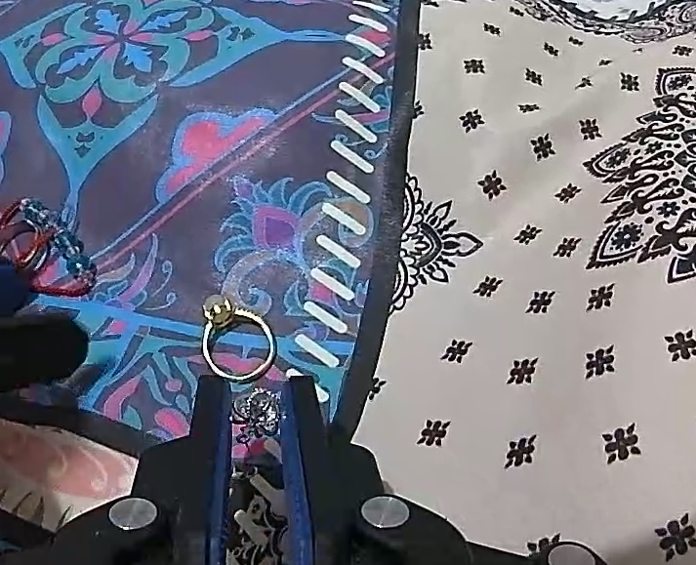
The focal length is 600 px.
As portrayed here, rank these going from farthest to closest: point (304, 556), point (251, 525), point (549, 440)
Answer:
point (251, 525)
point (549, 440)
point (304, 556)

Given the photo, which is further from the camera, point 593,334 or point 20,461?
point 20,461

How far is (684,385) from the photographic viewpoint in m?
0.095

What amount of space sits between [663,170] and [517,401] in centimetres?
6.9

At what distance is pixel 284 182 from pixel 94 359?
7.6cm

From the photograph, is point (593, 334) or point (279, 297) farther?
point (279, 297)

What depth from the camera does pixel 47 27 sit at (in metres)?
0.206

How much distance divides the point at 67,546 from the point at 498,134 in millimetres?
145

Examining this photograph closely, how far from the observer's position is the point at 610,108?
0.533 feet

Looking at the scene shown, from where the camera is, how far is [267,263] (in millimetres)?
172

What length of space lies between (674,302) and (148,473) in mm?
101

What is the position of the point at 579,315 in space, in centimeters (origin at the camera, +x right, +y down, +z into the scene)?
(4.9, 0.7, 12.0)

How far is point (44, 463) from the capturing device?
13.7 centimetres

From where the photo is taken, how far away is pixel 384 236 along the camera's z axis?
17.1 centimetres

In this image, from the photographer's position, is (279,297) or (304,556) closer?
(304,556)

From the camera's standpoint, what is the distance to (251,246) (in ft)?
0.569

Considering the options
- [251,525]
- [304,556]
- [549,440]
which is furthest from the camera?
[251,525]

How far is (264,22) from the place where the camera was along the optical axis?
196 mm

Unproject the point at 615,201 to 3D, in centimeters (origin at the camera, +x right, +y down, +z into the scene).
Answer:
(6.7, -1.9, 13.8)

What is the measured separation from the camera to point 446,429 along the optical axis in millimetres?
121

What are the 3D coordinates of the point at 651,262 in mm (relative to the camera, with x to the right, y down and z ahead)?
(65, -3, 116)

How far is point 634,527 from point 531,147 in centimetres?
10.9

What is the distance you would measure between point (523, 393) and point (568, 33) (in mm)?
159
